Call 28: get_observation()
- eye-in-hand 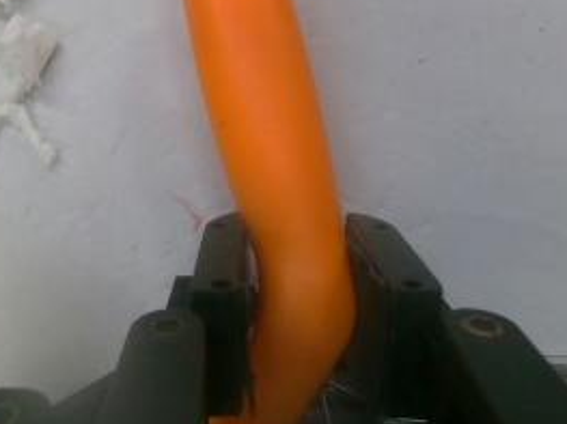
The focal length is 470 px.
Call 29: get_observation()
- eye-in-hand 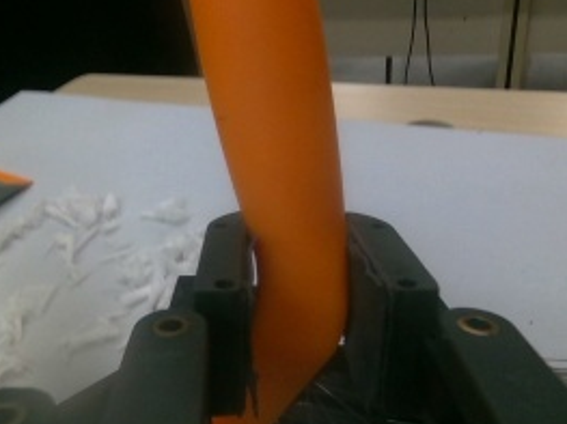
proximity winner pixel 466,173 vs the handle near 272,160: the handle near 272,160
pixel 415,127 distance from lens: 0.367 meters
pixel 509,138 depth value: 0.332 meters
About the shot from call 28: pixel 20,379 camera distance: 0.110 meters
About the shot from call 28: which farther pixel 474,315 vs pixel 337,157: pixel 337,157
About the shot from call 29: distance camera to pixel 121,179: 0.391 meters
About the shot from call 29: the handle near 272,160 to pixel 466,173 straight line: 0.259 meters
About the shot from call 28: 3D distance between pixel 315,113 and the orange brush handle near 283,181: 0.016 meters
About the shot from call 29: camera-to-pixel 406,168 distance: 0.328 meters
